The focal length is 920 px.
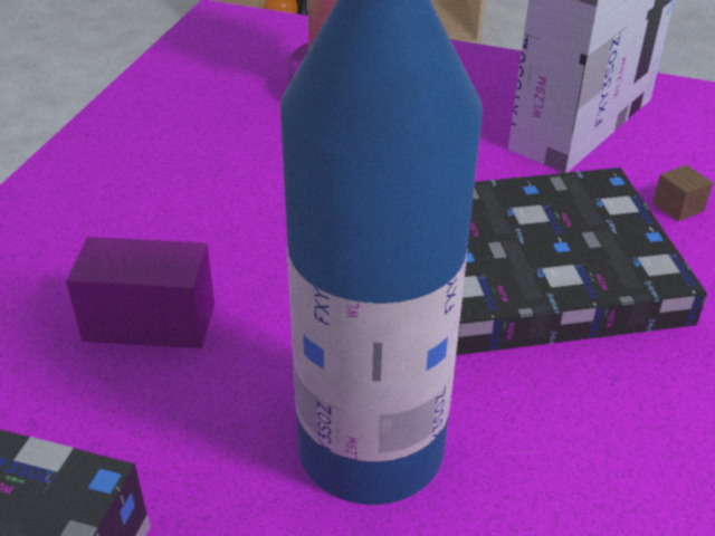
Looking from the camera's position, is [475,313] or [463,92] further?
[475,313]

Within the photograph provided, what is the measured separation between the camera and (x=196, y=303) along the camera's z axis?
0.587 m

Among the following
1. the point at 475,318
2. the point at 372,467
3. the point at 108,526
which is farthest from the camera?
the point at 475,318

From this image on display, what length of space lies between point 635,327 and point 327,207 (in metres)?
0.313

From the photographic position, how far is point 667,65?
2.174 meters

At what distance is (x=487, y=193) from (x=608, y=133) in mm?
176

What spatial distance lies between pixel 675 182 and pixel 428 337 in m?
0.355

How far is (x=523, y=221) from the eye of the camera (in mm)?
672

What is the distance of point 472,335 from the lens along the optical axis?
0.600 m

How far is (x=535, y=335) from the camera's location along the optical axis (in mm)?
611

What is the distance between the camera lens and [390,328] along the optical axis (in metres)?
0.431

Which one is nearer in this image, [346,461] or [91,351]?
[346,461]

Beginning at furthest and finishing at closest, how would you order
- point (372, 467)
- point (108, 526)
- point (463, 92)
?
point (372, 467)
point (108, 526)
point (463, 92)

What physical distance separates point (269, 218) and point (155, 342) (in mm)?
154

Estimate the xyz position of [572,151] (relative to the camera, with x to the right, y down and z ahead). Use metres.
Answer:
(0.177, -0.096, 0.759)

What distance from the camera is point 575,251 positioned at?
64.6cm

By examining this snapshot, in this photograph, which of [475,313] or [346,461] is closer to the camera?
[346,461]

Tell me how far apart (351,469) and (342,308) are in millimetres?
118

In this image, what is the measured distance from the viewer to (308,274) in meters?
0.427

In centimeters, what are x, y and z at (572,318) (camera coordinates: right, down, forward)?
(14.1, 3.3, 60.7)

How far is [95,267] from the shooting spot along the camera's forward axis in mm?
590

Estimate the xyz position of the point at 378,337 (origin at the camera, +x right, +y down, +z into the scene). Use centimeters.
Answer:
(1.0, 3.3, 43.4)

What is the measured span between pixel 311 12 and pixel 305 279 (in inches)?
17.07
